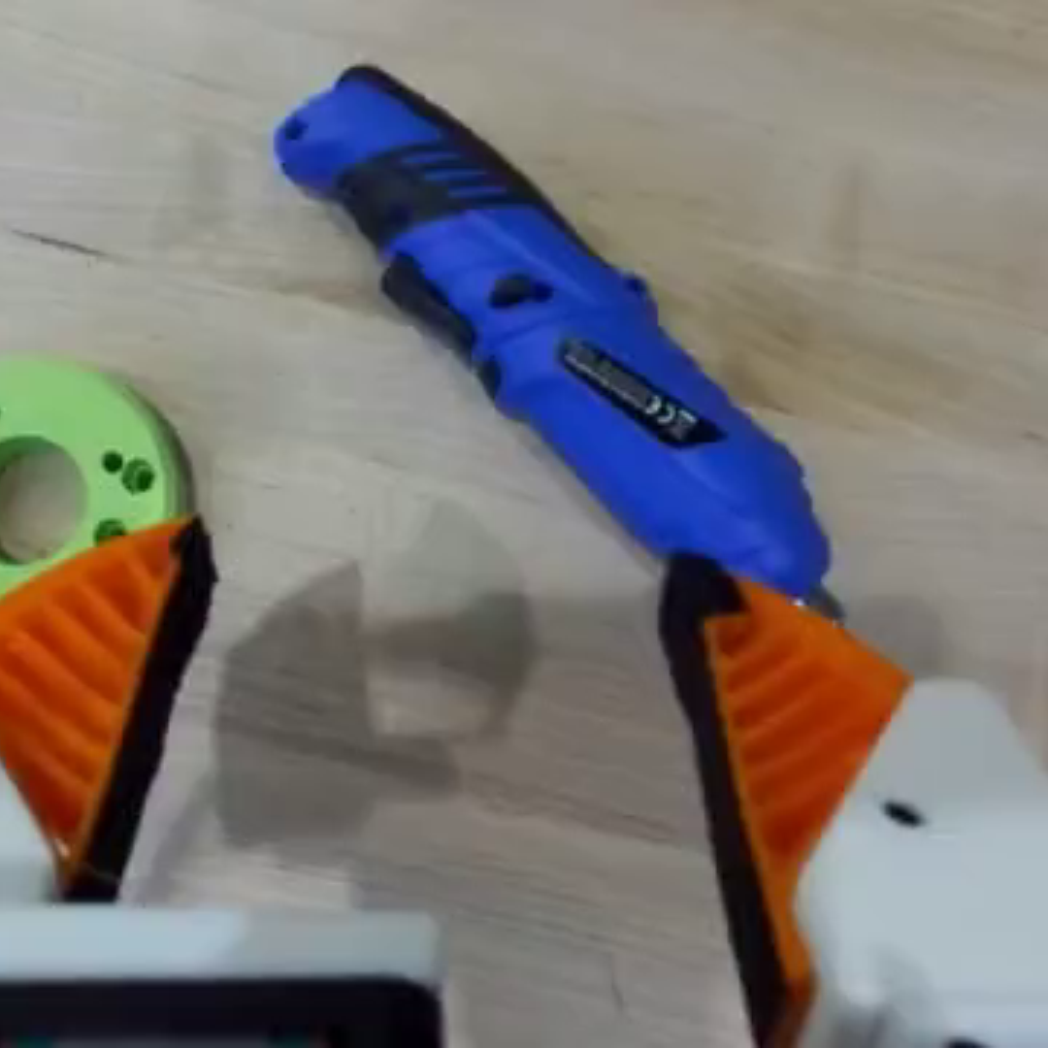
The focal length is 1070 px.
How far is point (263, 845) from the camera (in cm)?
31.2
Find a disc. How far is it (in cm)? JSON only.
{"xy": [24, 496], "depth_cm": 32.5}
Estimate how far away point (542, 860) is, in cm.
31.1
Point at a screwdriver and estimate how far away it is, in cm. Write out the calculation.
Location: (548, 307)
Opposite edges: (504, 411), (636, 279)
Apparent span = √((636 - 504)² + (411 - 279)²) = 187 px
True span ≈ 5.3 cm
Distance from the camera = focal length · true span / apparent span = 1070 · 5.3 / 187 = 30.3 cm
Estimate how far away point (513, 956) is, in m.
0.307
